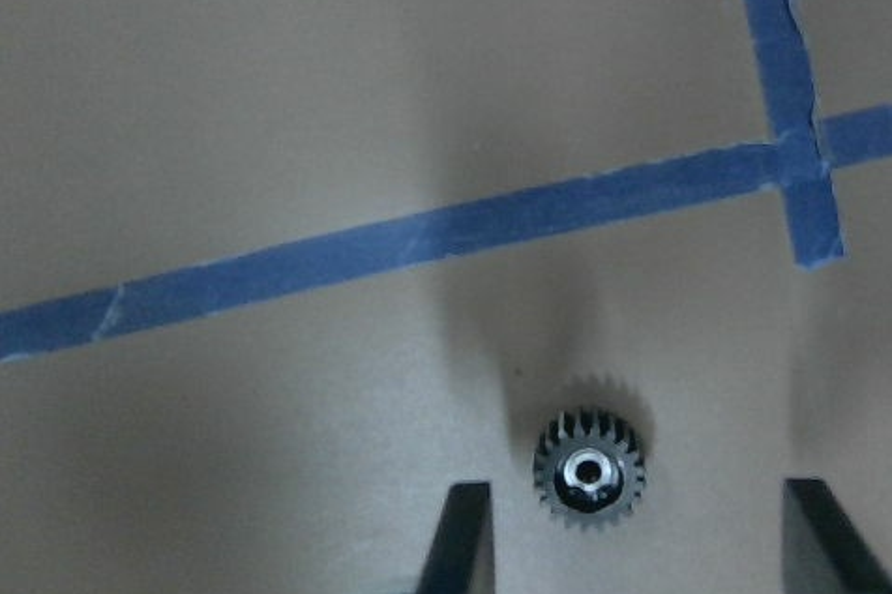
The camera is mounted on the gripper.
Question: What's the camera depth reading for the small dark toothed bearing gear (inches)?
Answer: 6.8 inches

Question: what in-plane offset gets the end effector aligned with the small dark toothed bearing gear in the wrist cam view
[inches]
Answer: left by 0.3 inches, up by 0.2 inches

